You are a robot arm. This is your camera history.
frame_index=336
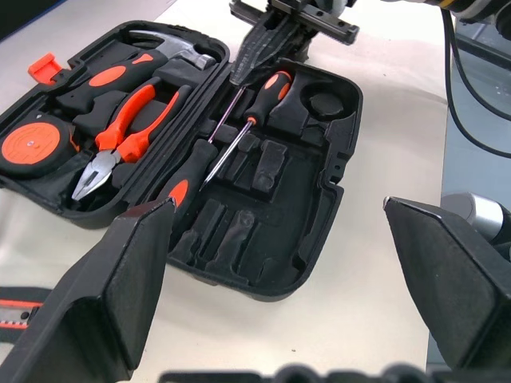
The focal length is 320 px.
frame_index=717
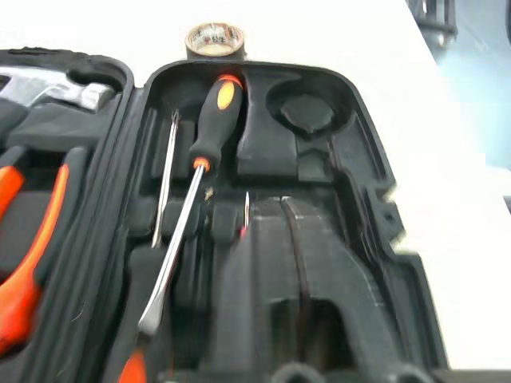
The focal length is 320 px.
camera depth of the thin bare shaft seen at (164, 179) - 0.170m
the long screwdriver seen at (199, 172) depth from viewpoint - 0.170m
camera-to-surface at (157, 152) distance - 0.185m
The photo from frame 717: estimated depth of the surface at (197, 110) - 0.210m
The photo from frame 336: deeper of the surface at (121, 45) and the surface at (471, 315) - The surface at (121, 45)
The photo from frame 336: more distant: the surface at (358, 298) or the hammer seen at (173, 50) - The hammer seen at (173, 50)
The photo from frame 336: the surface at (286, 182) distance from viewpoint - 0.277m
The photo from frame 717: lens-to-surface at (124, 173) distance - 0.163m
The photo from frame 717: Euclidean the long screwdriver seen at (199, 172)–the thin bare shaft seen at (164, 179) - 0.020m
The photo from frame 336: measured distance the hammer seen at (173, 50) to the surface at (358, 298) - 0.311m
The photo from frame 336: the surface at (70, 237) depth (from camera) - 0.244m
